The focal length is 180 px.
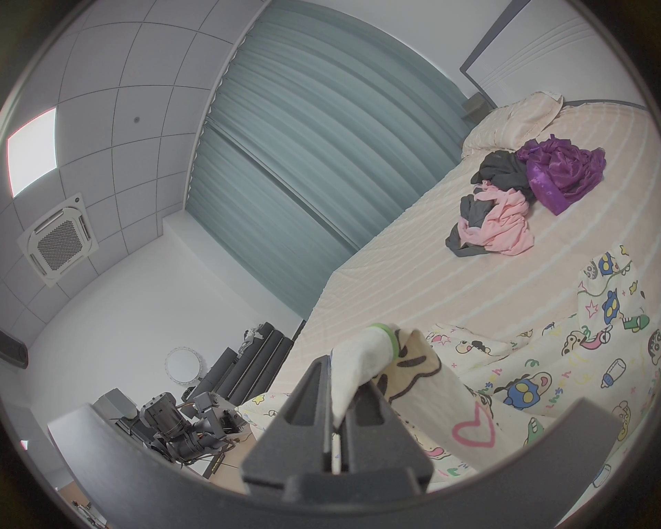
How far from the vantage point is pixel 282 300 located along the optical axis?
279.0 centimetres

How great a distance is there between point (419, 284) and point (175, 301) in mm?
3009

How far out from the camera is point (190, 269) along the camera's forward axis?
7.984 feet

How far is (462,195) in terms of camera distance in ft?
2.128

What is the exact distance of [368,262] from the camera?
1.121 metres

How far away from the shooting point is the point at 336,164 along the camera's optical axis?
150.0cm

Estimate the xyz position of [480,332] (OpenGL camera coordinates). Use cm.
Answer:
(28.7, -12.8, -26.3)

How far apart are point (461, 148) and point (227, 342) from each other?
356.3 centimetres

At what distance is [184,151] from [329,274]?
259.0 cm

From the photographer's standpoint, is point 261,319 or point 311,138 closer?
point 311,138

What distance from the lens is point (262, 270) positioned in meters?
2.578

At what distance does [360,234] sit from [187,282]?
264.1 centimetres

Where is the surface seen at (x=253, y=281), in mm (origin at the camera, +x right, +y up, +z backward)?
(-1208, -258, -2702)

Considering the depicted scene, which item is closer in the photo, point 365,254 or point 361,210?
point 365,254

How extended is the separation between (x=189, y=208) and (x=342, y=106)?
284.1 centimetres

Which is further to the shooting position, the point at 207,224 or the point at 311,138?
the point at 207,224

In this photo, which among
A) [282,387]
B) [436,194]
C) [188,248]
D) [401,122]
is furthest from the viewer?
[188,248]

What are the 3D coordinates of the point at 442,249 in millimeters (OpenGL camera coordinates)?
(391, 55, -556)

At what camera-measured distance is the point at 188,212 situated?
2.553 meters

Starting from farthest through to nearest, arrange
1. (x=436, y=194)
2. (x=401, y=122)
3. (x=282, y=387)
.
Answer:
1. (x=401, y=122)
2. (x=436, y=194)
3. (x=282, y=387)

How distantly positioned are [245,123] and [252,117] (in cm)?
11.2

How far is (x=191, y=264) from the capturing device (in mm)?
2434

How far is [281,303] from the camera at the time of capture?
2803mm
